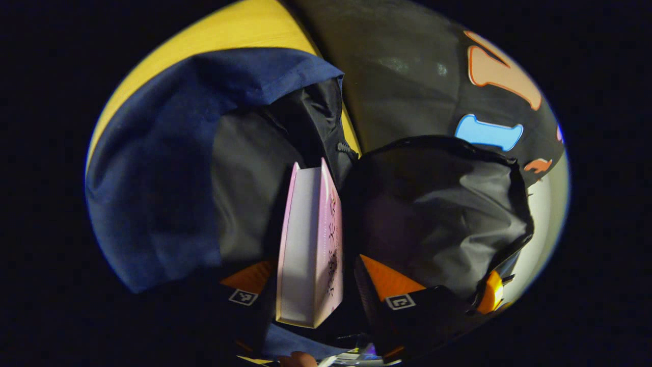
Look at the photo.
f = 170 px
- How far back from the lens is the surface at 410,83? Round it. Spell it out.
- twenty-seven centimetres
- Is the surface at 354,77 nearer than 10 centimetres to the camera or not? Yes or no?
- no
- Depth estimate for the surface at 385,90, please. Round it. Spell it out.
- thirty-two centimetres
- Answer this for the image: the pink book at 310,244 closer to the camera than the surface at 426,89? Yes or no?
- yes
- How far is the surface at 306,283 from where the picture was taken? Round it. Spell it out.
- eight centimetres
